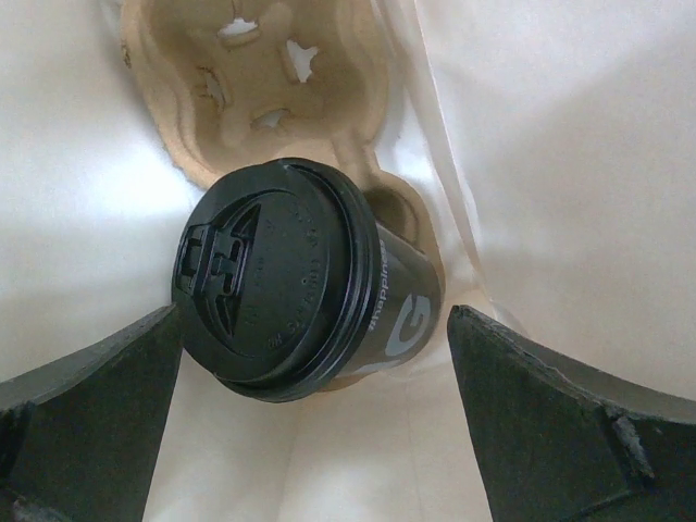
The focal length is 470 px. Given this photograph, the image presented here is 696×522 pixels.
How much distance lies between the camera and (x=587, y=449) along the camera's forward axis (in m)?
0.07

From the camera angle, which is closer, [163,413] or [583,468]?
[583,468]

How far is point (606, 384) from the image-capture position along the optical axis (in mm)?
88

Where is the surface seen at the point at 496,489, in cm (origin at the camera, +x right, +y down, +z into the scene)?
(3.5, 5.5, 11.3)

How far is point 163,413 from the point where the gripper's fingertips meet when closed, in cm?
5.3

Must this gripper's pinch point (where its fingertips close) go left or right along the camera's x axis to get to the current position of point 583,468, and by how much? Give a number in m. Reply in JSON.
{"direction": "right", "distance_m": 0.048}

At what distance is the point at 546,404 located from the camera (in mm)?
88

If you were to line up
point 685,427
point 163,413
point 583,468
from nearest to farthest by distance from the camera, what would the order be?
point 685,427
point 583,468
point 163,413

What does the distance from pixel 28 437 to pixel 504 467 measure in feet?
0.31

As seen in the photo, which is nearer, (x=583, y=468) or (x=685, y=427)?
(x=685, y=427)

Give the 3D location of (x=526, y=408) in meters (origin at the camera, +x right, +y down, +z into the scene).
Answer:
(0.036, 0.030, 0.096)

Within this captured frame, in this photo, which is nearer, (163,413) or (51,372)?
(51,372)

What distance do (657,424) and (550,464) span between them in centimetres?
3.1

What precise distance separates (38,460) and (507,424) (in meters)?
0.09

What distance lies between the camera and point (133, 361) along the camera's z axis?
0.11 m

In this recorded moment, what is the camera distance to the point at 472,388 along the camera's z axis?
0.13 m

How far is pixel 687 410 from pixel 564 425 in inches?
0.69

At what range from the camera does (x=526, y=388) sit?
96mm

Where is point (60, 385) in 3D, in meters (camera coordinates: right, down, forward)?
(-0.052, 0.022, 0.080)

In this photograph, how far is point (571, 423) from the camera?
0.262ft

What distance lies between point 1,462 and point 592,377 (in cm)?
9.9

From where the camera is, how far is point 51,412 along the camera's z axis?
74 millimetres

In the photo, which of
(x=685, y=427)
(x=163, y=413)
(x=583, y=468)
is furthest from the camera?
(x=163, y=413)

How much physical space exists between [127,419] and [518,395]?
0.283ft

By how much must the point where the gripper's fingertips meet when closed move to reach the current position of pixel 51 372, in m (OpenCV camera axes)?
(-0.047, 0.005, -0.061)

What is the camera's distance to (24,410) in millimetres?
68
